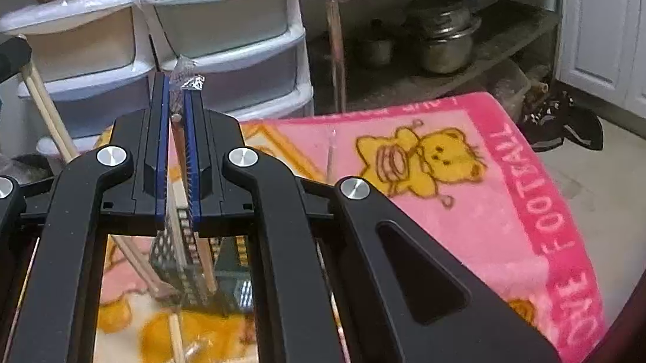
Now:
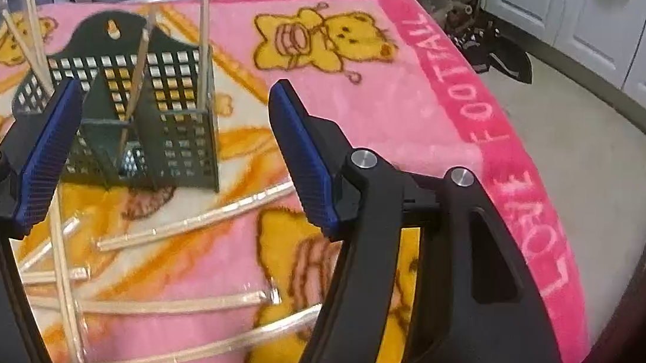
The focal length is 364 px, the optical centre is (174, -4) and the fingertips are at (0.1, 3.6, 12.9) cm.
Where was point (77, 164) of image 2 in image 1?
[199, 298]
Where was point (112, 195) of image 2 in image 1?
[230, 323]
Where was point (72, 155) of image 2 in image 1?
[197, 294]
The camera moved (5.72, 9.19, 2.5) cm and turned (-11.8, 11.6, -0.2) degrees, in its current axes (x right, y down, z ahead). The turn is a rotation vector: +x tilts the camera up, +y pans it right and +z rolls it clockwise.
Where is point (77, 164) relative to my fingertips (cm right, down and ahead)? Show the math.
Match in image 1: (199, 298)
Lens distortion: too large to triangulate
Estimated depth ≈ 31.5 cm
Right of the camera ≈ -9.3 cm
Down from the camera ≈ 16.3 cm
Offset = (right, down, depth) - fingertips = (-9.3, 16.3, 31.5) - (0.1, 3.6, 12.9) = (-9.4, 12.7, 18.6) cm
If I closed now, would that point be between the fingertips? no
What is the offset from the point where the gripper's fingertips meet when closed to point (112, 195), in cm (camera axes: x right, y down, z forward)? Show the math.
Match in image 1: (230, 323)
Lens distortion: too large to triangulate
Estimated depth ≈ 31.1 cm
Right of the camera ≈ -6.0 cm
Down from the camera ≈ 19.4 cm
Offset = (right, down, depth) - fingertips = (-6.0, 19.4, 31.1) - (0.1, 3.6, 12.9) = (-6.1, 15.8, 18.2) cm
If I closed now, would that point be between the fingertips? no
